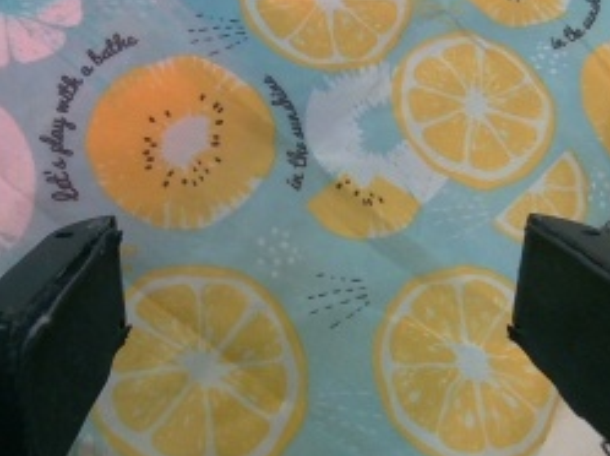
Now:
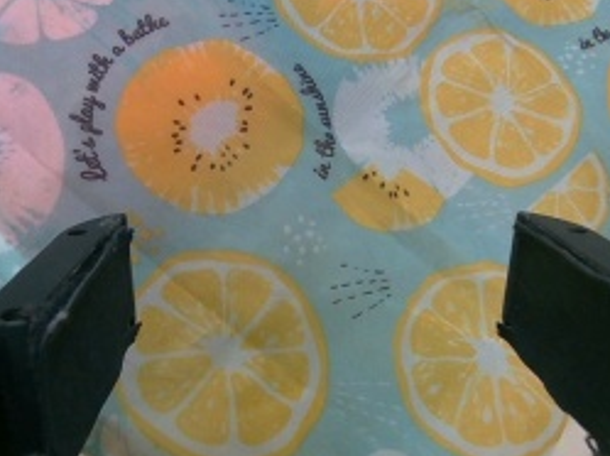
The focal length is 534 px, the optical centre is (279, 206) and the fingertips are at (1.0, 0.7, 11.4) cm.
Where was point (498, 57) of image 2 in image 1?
[470, 60]
